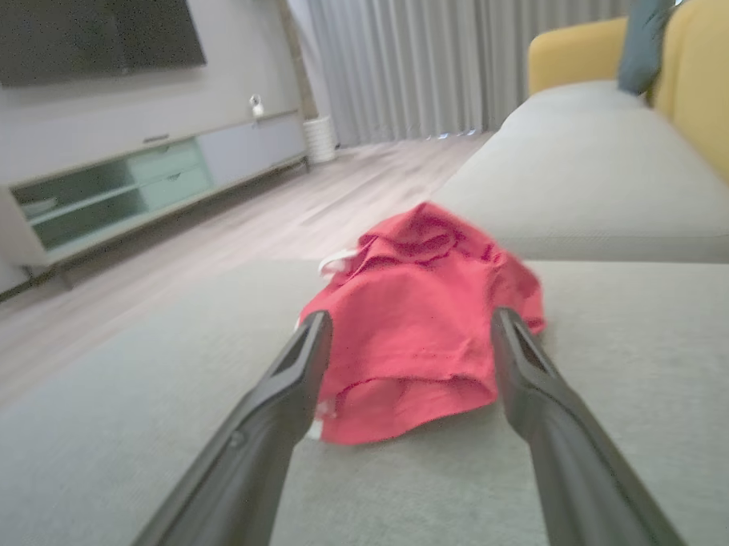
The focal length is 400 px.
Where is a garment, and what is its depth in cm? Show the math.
Location: (421, 287)
Edges: (329, 441), (490, 238)
Size in the image = √((490 - 329)² + (441 - 238)²) = 259 px
True size ≈ 17.1 cm
Distance = focal length × true size / size in the image = 400 × 17.1 / 259 = 26.4 cm
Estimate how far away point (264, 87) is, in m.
3.187
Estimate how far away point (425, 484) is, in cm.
22.2
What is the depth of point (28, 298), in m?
1.767
